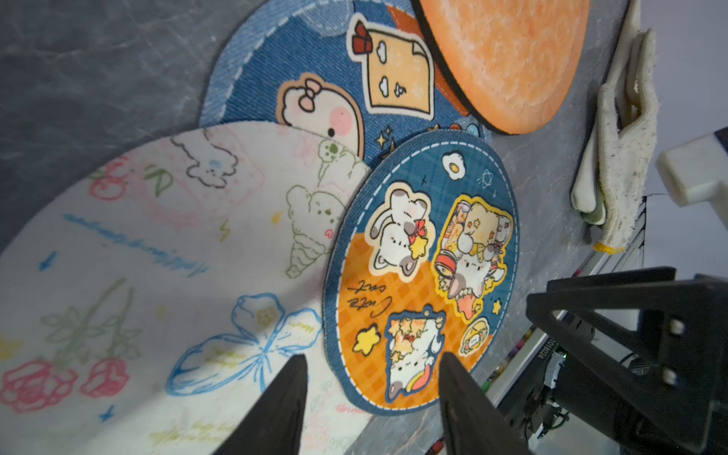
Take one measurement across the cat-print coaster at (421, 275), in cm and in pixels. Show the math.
Physical size ≈ 17.1 cm
Opposite edges: (387, 414), (456, 132)
Size in pixels = √((456 - 387)² + (414 - 132)²) = 290 px
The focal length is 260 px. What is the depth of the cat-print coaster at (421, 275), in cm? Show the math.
Depth = focal length × physical size / size in pixels = 260 × 17.1 / 290 = 15.3 cm
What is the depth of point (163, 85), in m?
0.087
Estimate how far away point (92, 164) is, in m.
0.081
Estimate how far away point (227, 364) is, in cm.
11.0
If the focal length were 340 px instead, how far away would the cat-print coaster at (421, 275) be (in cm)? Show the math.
Depth = focal length × physical size / size in pixels = 340 × 17.1 / 290 = 20.0 cm
